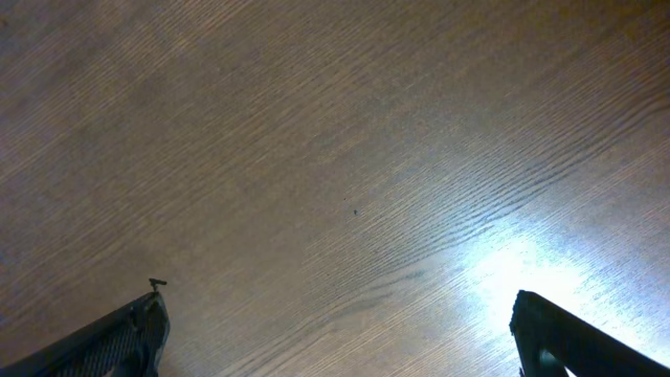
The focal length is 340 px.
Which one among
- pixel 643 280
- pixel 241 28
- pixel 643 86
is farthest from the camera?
pixel 643 280

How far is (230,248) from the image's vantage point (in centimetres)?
29.6

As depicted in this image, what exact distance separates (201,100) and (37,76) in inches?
5.09

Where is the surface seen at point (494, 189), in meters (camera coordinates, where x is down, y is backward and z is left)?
(0.002, -0.301, -0.145)

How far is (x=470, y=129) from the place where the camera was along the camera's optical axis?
0.956 feet

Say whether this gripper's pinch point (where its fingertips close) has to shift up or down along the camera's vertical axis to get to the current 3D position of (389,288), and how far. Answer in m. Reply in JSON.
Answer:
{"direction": "down", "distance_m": 0.058}

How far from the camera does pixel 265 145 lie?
0.934 ft

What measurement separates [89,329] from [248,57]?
0.802ft

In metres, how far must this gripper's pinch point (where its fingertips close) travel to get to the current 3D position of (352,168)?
0.204

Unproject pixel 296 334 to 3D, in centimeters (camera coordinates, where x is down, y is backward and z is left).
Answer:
(13.6, -31.2, 3.2)

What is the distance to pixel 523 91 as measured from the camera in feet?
0.948

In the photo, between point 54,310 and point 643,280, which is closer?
point 54,310

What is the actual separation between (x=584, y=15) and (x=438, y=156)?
16.9cm

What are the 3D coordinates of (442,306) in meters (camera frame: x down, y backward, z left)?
(0.111, -0.316, -0.103)

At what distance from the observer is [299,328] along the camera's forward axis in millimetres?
311

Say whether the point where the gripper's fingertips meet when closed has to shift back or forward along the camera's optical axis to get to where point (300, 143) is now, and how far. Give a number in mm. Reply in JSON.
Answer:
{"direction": "forward", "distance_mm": 191}

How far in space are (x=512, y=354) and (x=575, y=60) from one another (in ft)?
0.906

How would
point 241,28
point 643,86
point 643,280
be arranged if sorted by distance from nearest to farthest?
point 241,28 → point 643,86 → point 643,280

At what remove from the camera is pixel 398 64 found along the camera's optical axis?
0.280 meters

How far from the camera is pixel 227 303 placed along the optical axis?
0.304 meters

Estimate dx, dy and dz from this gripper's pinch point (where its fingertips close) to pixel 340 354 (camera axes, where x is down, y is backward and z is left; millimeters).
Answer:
(122, -223, -8)

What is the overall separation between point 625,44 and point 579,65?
0.138 feet

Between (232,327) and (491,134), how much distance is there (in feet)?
0.941

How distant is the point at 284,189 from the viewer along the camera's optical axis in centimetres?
29.1

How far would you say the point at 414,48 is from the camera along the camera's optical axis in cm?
27.9

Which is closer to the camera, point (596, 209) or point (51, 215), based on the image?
point (51, 215)

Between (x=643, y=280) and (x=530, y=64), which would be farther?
(x=643, y=280)
